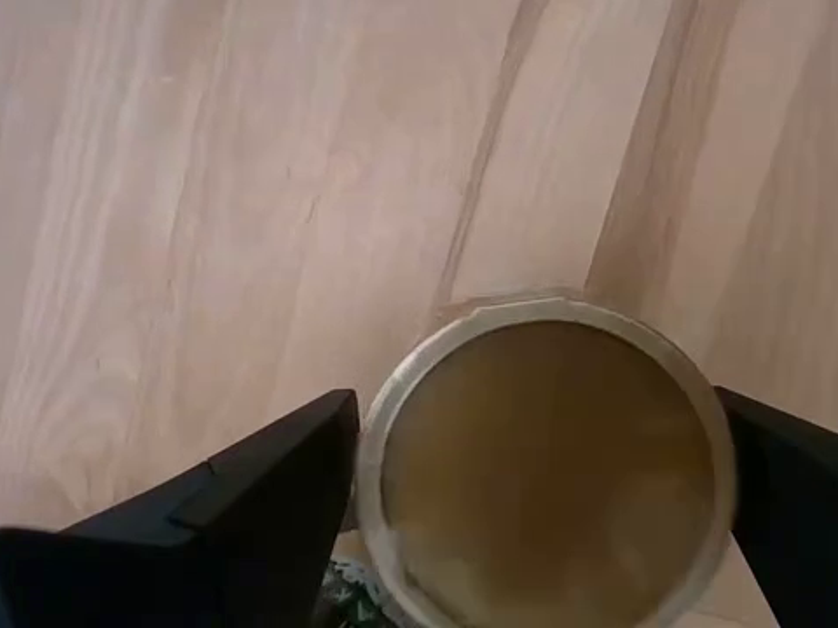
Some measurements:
For the fingers to line up with the tan jar seen at (x=542, y=506), the hand should shift 0.1 in to the right.
